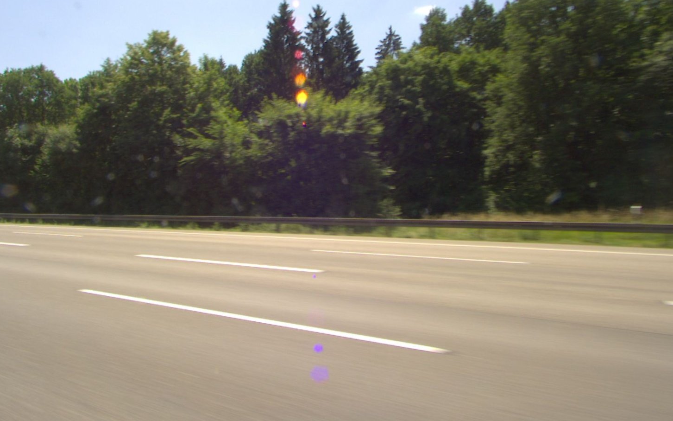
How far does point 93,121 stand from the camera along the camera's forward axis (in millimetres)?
36569

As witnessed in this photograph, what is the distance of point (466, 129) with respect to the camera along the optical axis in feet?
124

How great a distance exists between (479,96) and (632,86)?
1064 cm

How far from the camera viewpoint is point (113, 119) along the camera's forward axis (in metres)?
37.1

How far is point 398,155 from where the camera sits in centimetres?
3603

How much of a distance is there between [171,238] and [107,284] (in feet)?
35.0

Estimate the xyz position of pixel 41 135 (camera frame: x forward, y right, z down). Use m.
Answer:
(42.50, -28.91, -7.06)

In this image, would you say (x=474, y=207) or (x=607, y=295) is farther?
(x=474, y=207)

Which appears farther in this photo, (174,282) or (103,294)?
(174,282)

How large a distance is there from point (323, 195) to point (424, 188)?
12.8 metres

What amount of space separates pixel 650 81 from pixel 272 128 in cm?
2247

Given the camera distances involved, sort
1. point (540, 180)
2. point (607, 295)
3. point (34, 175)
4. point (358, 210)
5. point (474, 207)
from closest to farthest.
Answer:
point (607, 295)
point (358, 210)
point (540, 180)
point (474, 207)
point (34, 175)

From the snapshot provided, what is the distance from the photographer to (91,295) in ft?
23.4

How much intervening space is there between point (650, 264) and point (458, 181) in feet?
82.7

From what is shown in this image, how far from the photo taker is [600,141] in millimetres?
29007

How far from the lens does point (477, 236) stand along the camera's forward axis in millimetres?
18935

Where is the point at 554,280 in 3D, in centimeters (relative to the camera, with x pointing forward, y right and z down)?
(921, 421, 130)

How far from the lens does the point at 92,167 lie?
4235 cm

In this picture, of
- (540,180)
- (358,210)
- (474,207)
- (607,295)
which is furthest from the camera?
(474,207)

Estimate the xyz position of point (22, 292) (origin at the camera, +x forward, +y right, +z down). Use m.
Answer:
(7.36, -5.29, 1.33)

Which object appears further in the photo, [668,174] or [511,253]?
[668,174]

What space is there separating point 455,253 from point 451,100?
89.2 feet

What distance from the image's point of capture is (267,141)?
28697 mm
